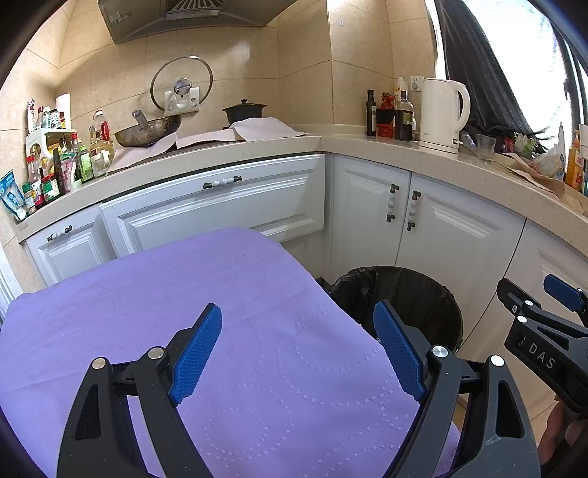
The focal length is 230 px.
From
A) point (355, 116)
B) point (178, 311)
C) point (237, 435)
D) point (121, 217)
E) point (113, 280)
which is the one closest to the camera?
point (237, 435)

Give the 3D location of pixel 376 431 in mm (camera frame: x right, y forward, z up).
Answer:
(71, 142, -164)

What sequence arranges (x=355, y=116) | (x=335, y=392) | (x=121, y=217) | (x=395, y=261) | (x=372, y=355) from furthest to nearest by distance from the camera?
(x=355, y=116), (x=395, y=261), (x=121, y=217), (x=372, y=355), (x=335, y=392)

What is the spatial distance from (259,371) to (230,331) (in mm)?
68

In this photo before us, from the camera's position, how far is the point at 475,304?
0.450 m

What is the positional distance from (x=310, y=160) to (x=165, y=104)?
30.72 inches

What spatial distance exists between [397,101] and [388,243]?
0.639m

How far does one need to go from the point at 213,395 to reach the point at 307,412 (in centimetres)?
9.3

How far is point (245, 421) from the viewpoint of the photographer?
156 millimetres

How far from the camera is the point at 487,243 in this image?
395mm

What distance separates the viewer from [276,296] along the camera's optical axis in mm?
304

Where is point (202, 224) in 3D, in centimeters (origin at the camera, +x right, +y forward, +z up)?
(-29.0, 65.0, 6.9)

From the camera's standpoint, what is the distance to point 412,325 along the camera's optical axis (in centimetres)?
43.9

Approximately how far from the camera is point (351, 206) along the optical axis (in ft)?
2.595

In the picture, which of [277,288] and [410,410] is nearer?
[410,410]

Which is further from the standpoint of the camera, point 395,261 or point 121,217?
point 395,261

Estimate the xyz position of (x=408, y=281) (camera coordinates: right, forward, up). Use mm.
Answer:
(248, 453, -76)

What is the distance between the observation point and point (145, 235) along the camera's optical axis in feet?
1.841

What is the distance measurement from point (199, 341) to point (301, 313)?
0.659 ft

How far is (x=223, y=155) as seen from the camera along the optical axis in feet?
2.034

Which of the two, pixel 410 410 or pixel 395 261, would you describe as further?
pixel 395 261

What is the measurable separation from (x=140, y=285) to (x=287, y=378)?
0.300 metres

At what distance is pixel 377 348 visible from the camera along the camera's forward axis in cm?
22.1
